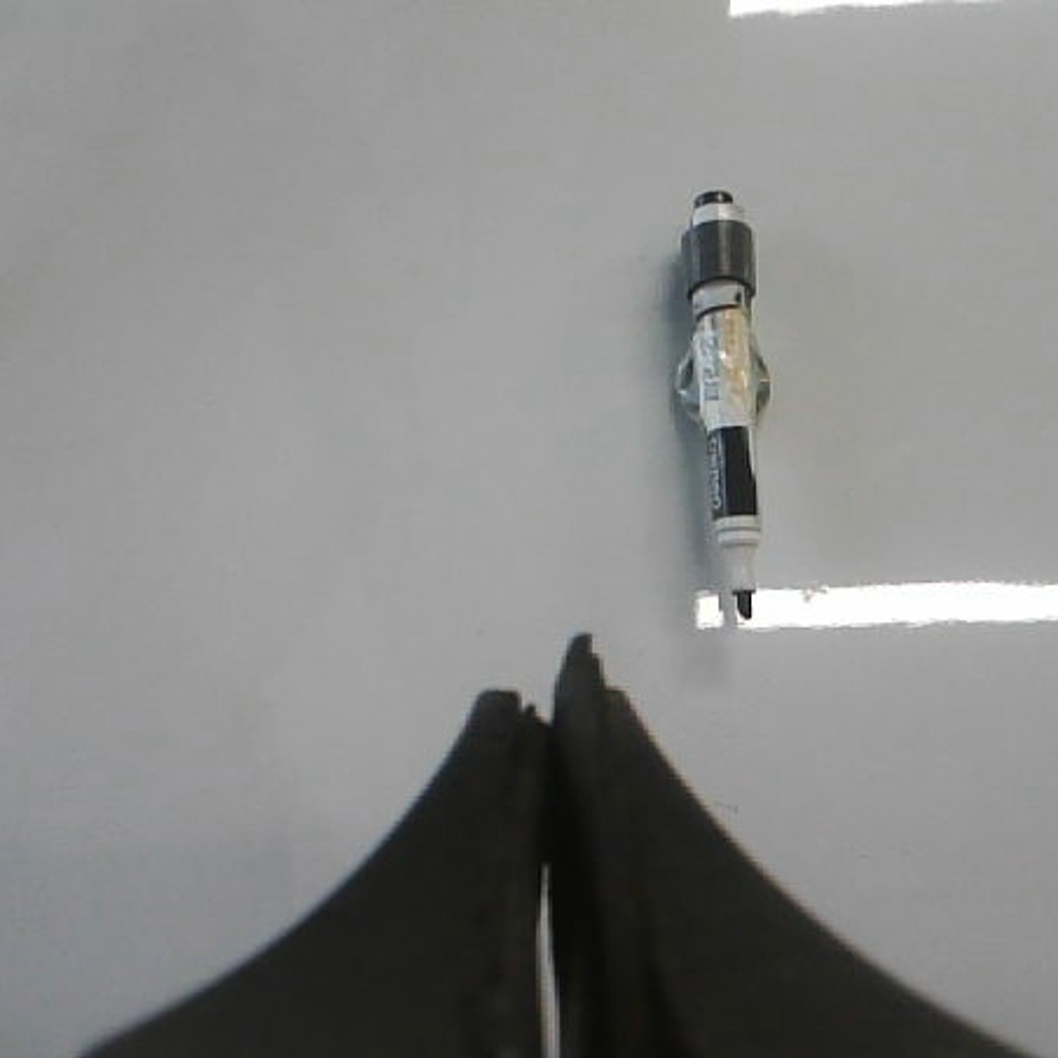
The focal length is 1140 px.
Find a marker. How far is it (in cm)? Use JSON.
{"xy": [726, 389], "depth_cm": 35.4}
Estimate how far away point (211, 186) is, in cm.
40.4
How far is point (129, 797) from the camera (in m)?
0.36
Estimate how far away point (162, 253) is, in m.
0.40
